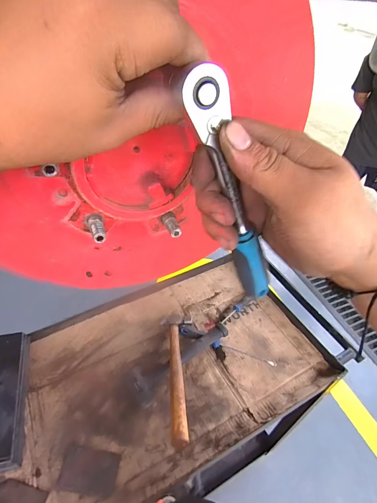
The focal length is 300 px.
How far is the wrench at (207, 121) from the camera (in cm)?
20.2
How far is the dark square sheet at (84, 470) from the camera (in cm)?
59.5
